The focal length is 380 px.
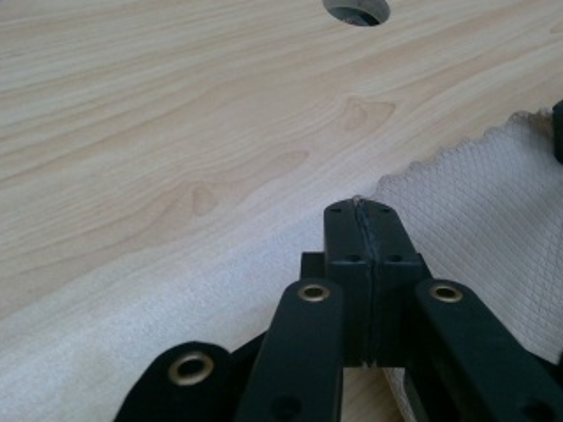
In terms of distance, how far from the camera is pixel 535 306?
5.49 inches

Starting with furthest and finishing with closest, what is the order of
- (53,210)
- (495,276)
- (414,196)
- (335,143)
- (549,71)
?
1. (549,71)
2. (335,143)
3. (53,210)
4. (495,276)
5. (414,196)

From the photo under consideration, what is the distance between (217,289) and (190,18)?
0.586 feet

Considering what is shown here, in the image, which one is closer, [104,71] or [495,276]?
[495,276]

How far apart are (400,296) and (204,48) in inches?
8.11

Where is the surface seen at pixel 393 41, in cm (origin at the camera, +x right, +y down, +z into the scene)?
(7.6, -11.6, 25.3)

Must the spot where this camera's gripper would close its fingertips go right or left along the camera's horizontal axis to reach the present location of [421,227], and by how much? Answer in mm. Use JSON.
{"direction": "right", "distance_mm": 25}

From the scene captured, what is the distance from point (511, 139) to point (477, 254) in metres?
0.047

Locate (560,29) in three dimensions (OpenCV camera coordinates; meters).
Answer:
(0.223, -0.146, 0.283)

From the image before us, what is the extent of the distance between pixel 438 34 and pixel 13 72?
0.262 meters

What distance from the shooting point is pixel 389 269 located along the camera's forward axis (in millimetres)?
76

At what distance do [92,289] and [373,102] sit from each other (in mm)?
172

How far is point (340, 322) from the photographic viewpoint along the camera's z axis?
64 mm

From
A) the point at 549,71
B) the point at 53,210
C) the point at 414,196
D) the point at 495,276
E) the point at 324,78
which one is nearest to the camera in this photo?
the point at 414,196

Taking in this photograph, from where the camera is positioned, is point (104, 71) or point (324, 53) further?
point (324, 53)

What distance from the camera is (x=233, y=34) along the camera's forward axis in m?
0.242

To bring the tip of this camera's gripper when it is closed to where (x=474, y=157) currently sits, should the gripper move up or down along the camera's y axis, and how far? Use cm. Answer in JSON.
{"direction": "up", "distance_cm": 2.8}

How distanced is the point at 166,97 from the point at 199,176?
0.055 meters

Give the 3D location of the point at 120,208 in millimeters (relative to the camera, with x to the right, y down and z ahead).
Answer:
(-70, -1, 175)

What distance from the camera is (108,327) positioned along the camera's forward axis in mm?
149

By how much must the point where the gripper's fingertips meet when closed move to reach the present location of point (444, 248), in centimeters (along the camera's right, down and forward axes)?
(3.6, 0.6, 1.6)

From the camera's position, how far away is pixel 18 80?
0.681 ft

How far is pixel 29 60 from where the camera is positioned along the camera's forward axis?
0.215 m

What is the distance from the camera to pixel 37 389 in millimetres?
137

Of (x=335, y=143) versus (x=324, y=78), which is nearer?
(x=335, y=143)

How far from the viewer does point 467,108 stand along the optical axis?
0.226 meters

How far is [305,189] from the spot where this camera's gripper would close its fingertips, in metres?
0.077
